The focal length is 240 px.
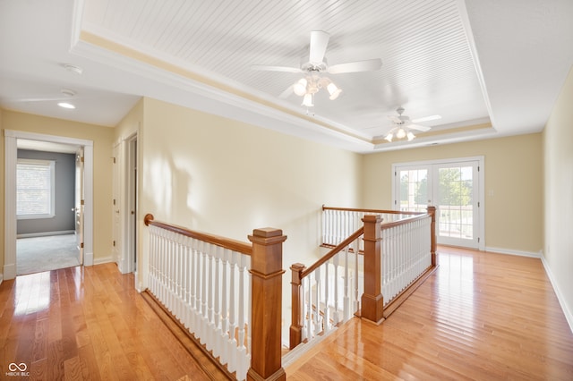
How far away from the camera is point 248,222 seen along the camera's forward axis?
4344mm

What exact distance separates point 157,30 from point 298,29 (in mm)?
1366

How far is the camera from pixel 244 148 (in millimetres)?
4266

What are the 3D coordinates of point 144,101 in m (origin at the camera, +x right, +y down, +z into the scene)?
(-1.78, -1.11, 3.06)

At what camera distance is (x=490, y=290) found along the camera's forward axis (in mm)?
3141

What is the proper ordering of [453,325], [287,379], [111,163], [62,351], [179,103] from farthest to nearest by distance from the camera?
[111,163] > [179,103] > [453,325] > [62,351] > [287,379]

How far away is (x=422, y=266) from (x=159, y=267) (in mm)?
3586

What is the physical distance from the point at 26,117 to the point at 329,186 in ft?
18.5

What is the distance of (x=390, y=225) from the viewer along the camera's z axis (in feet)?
8.82

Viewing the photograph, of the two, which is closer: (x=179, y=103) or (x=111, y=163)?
(x=179, y=103)

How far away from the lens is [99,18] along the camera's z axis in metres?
2.16

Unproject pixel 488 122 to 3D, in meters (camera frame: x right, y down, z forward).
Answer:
(4.02, -1.35, 4.88)

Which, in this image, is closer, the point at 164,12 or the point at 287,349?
the point at 164,12

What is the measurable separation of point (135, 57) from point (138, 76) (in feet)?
0.58

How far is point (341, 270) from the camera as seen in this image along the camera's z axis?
17.2 ft

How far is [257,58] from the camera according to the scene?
2.84 m

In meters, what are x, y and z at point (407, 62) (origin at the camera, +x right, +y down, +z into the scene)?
(1.44, -1.52, 2.90)

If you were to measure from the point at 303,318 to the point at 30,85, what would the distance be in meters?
4.00

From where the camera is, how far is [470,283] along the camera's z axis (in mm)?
3396

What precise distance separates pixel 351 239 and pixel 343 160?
14.8ft

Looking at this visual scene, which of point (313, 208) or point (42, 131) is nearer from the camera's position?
point (42, 131)

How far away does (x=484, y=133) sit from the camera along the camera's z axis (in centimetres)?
498

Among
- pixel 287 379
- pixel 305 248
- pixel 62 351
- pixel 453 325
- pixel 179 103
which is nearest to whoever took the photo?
pixel 287 379
